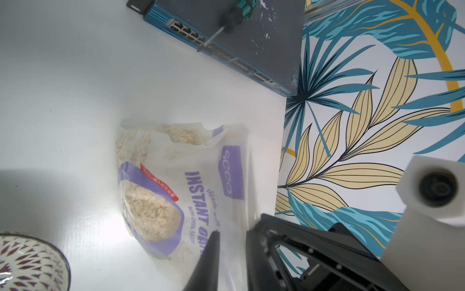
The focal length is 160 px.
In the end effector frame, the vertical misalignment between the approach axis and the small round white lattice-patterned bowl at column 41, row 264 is 7.6 cm down.
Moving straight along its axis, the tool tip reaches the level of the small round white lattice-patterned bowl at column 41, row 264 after 2.7 cm.
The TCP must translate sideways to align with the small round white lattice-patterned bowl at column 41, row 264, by 18.1 cm left.
